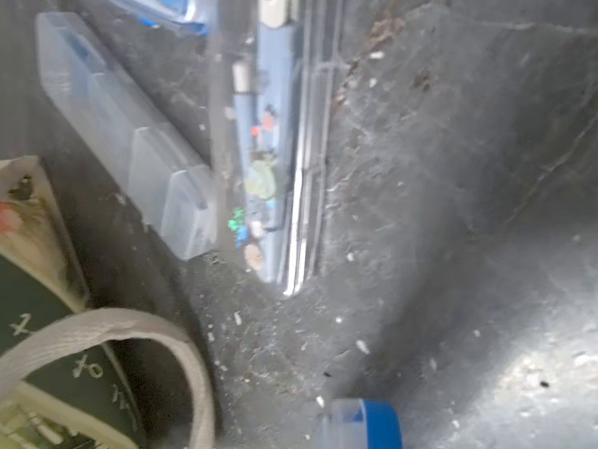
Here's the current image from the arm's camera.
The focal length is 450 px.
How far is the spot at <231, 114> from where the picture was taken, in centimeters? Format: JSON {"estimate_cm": 17.7}
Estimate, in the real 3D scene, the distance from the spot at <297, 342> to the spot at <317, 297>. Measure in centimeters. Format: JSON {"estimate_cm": 3.3}
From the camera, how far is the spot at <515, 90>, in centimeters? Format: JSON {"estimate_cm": 11.1}
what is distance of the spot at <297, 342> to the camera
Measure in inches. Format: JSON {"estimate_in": 8.5}
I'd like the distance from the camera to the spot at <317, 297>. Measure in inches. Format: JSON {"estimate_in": 7.6}
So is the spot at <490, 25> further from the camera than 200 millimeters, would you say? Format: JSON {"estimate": false}
